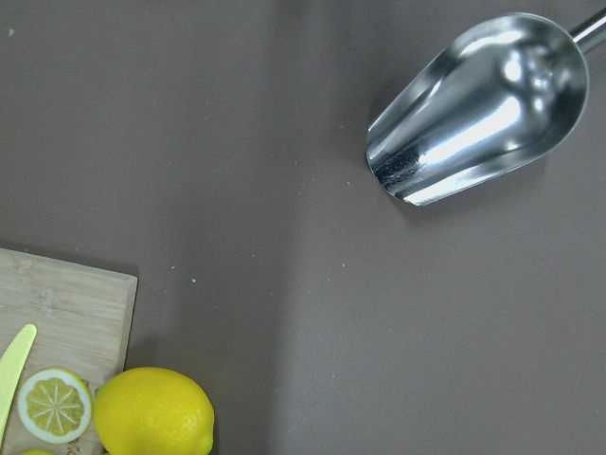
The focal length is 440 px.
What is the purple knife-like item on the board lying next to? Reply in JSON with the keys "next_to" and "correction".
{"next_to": "a cut lemon piece", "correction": "The knife-like item is yellow, not purple."}
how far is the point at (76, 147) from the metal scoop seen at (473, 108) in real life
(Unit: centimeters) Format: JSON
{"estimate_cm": 30.3}
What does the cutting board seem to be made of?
It seems to be made of light-coloured wood or bamboo.
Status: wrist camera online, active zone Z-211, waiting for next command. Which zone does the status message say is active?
The active zone is Z-211.
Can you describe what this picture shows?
A shiny scoop lies on a plain dark surface, with a cutting board, a whole lemon, a cut lemon piece and a yellow knife-like item in the lower left.
